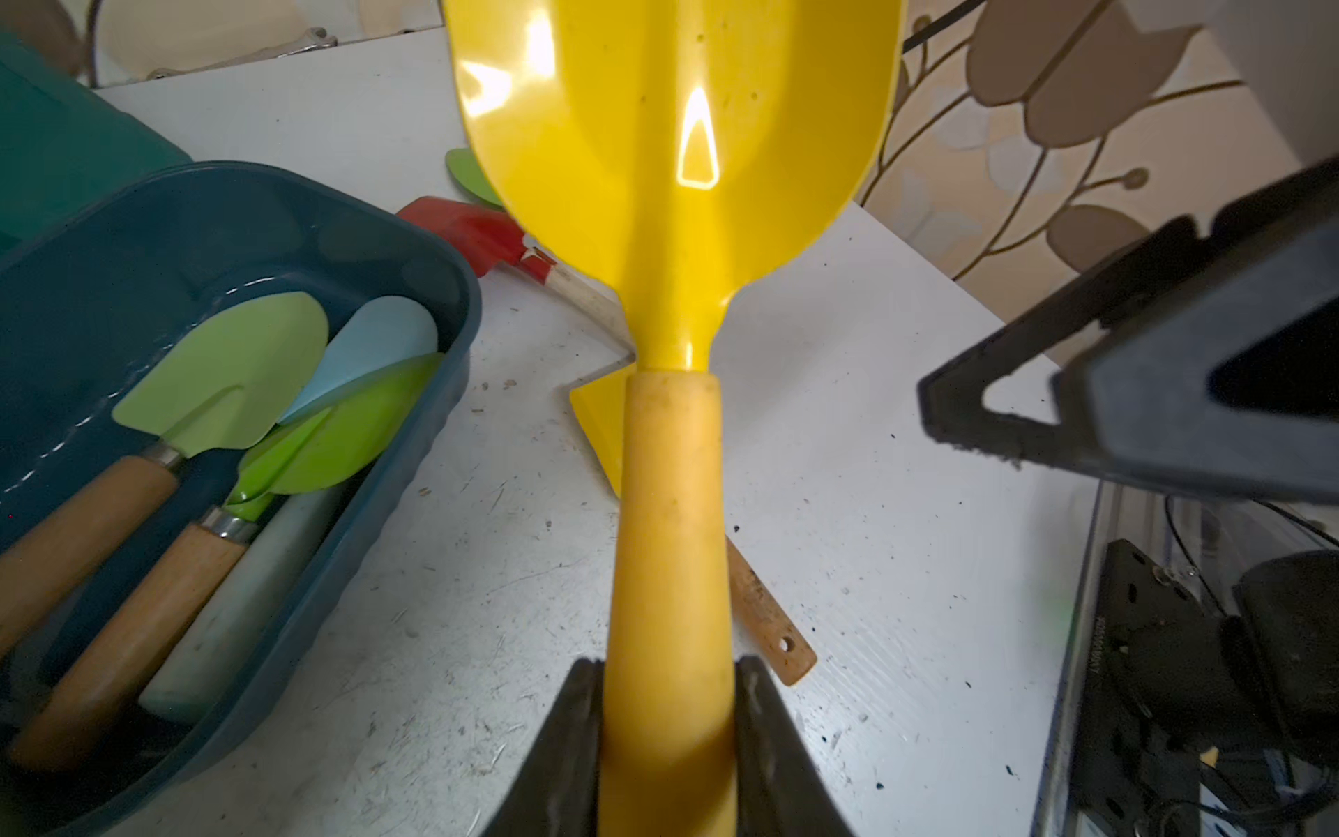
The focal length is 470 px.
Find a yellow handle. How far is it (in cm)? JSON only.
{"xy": [667, 736], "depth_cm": 6.4}
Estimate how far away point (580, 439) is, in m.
0.29
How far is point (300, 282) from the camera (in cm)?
27.6
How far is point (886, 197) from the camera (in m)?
0.55
